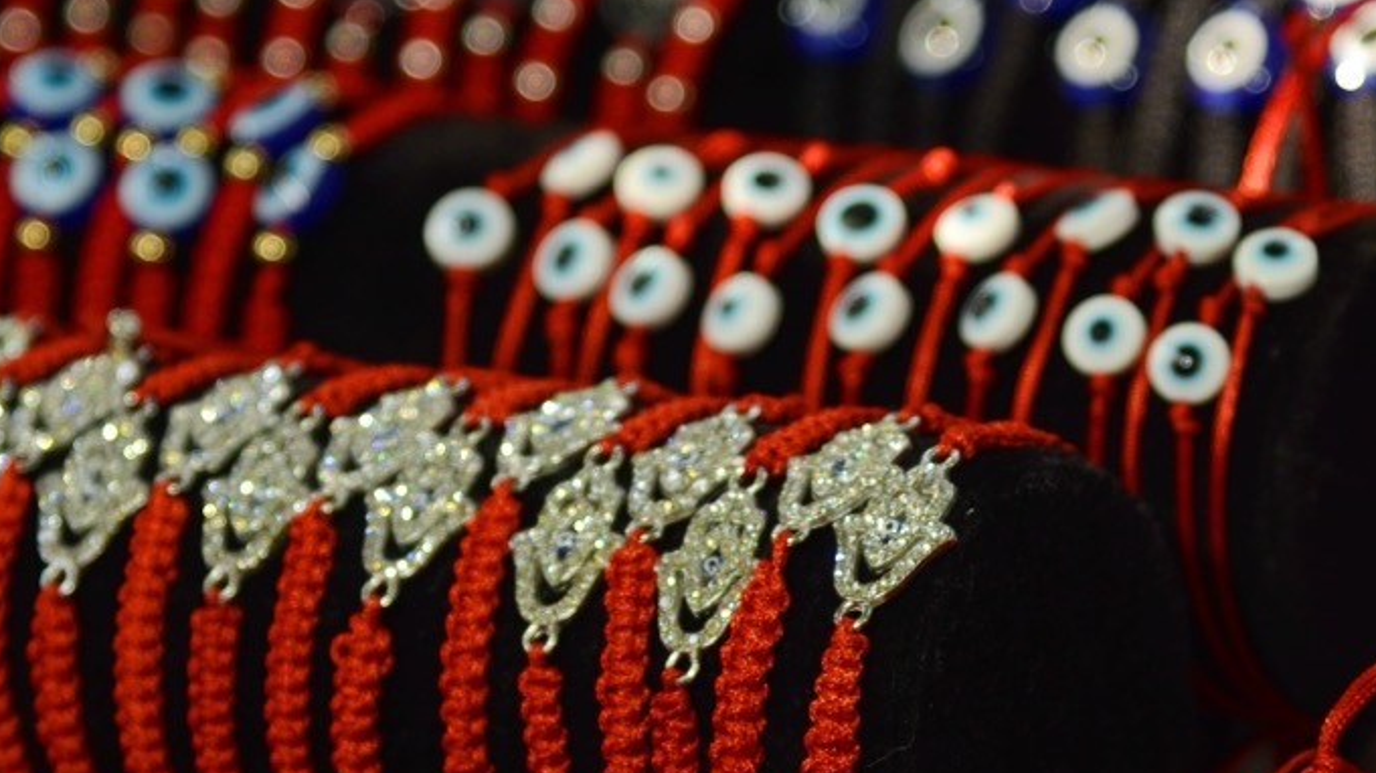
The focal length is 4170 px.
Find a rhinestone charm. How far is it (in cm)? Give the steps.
Position in the image: (565, 551)
Endpoints: (523, 646), (608, 458)
Apparent span = √((608 - 523)² + (646 - 458)²) = 206 px
Actual span ≈ 2.2 cm
Distance = focal length × actual span / apparent span = 4170 × 2.2 / 206 = 44.5 cm
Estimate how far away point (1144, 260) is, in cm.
48.9
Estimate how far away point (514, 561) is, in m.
0.448
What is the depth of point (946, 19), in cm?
56.3
